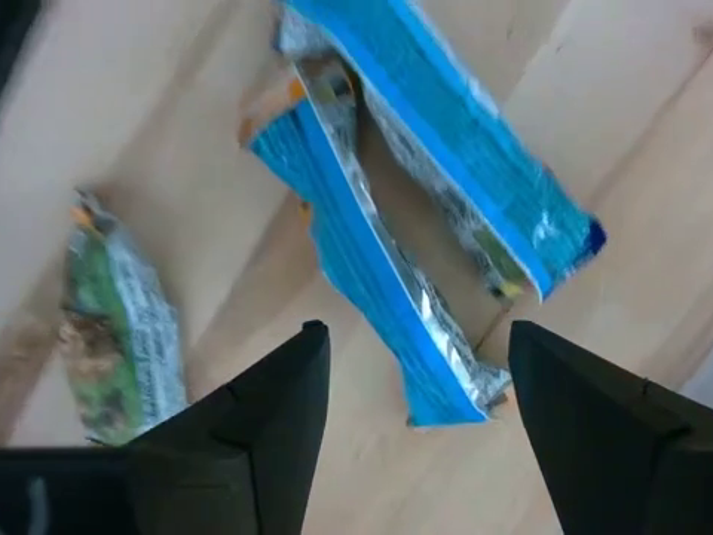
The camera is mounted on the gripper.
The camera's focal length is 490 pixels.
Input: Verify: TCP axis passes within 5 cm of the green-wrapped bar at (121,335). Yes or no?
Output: No
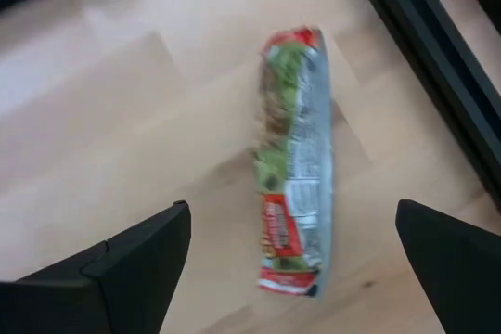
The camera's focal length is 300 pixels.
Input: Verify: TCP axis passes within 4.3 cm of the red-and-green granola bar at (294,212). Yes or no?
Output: Yes
